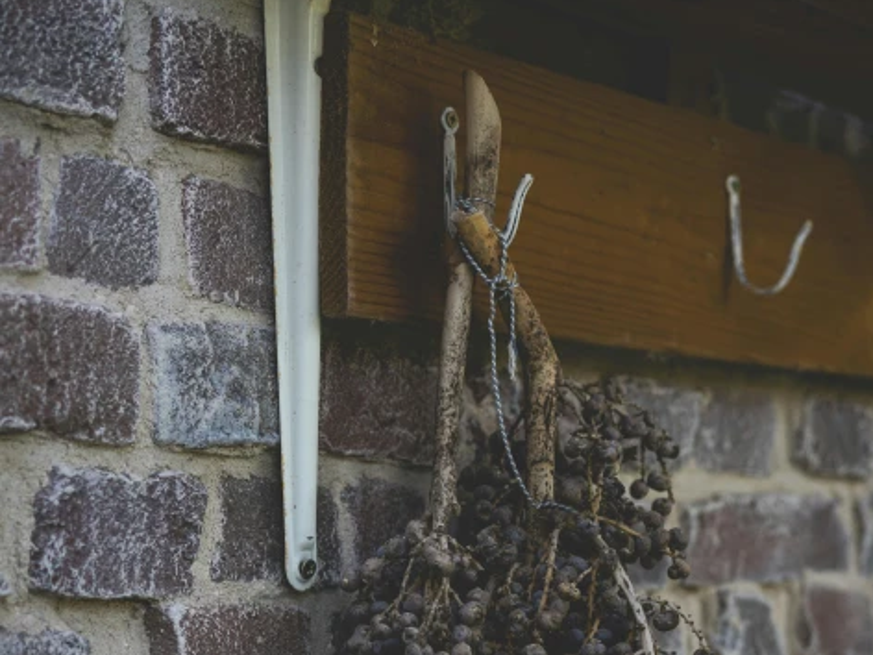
closest between the surface at x=409, y=585 and the surface at x=544, y=24:
The surface at x=409, y=585.
range to the weathered brick at x=115, y=533:
1.31 m.
range the surface at x=544, y=24 to the weathered brick at x=115, y=533:
0.54 m.
est. distance the surface at x=235, y=480 to the surface at x=130, y=543:
0.09 m.
